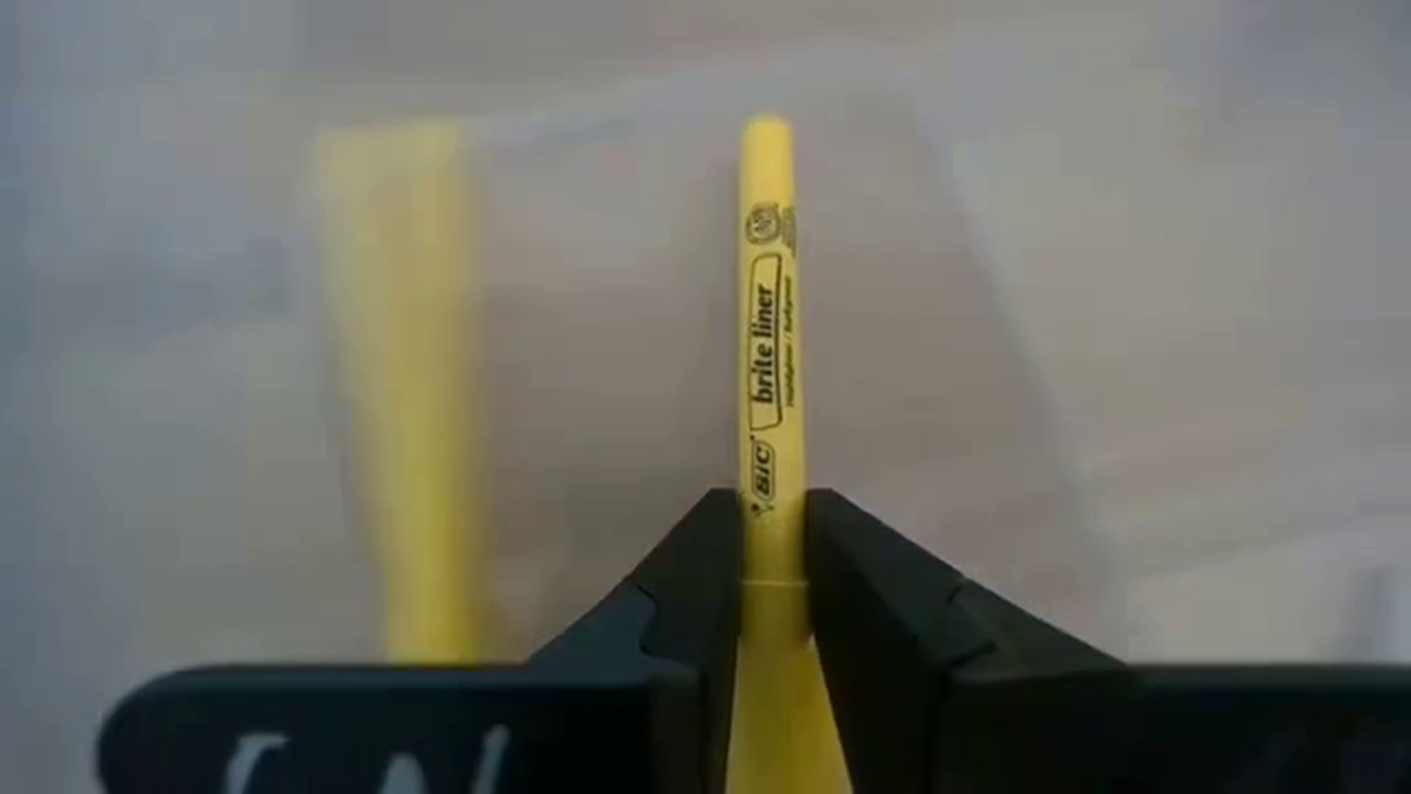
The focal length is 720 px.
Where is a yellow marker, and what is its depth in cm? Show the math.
Pixel: (393, 195)
Opposite edges: (349, 399), (473, 390)
Apparent size = √((473 - 349)² + (399 - 390)²) = 124 px
True size ≈ 2.0 cm
Depth = focal length · true size / apparent size = 720 · 2.0 / 124 = 11.6 cm
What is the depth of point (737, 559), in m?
0.09
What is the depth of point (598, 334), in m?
0.12
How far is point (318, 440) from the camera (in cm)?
11.3
